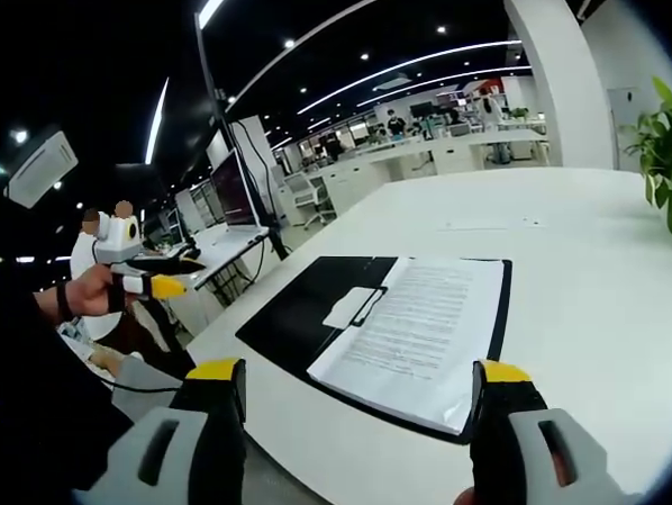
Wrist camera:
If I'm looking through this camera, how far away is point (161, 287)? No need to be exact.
235 mm
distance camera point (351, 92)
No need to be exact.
4918 mm
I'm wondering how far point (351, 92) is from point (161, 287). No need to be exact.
6177 mm
